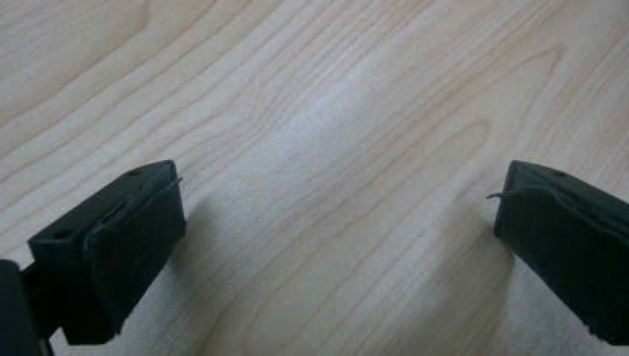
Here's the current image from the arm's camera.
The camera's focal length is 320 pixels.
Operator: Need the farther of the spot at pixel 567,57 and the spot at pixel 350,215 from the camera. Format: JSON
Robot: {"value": "spot at pixel 567,57"}
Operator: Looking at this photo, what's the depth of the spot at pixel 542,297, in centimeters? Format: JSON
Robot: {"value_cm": 8.9}
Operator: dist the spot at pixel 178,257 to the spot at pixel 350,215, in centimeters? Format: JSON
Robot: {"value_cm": 5.2}
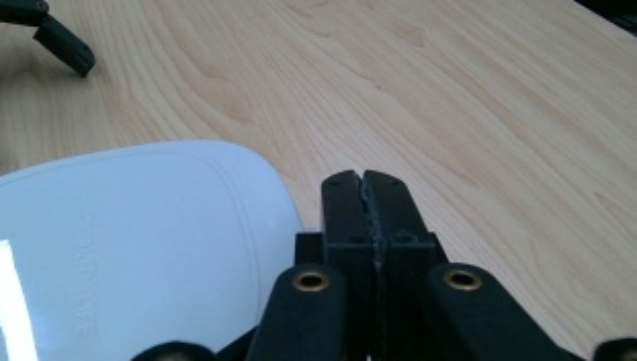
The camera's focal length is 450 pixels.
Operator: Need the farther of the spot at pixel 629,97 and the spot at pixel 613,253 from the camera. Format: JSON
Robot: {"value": "spot at pixel 629,97"}
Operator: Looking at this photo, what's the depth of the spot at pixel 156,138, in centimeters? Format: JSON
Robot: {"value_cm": 28.4}
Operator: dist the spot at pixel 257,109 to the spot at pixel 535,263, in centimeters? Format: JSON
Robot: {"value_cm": 19.5}
